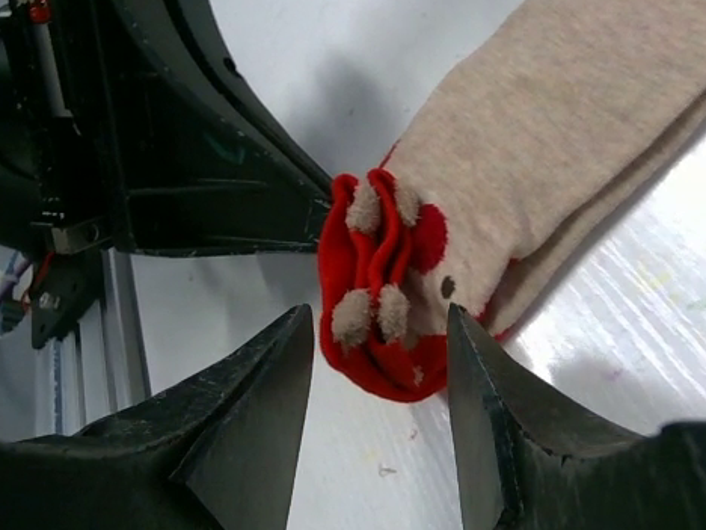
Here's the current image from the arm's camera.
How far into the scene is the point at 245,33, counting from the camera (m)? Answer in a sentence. Measured from the camera, the point at 245,33 is 0.355 m away.
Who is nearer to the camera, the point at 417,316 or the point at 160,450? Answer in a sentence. Comparing how far the point at 417,316 and the point at 160,450 are from the camera, the nearer is the point at 160,450.
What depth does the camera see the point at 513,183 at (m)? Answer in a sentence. Looking through the camera, the point at 513,183 is about 0.174 m away.
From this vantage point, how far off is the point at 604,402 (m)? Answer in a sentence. The scene depth at the point at 604,402 is 0.147 m.
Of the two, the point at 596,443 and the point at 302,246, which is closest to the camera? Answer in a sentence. Between the point at 596,443 and the point at 302,246, the one more in the foreground is the point at 596,443.
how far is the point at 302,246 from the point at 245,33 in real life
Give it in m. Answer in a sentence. The point at 245,33 and the point at 302,246 sit about 0.203 m from each other.
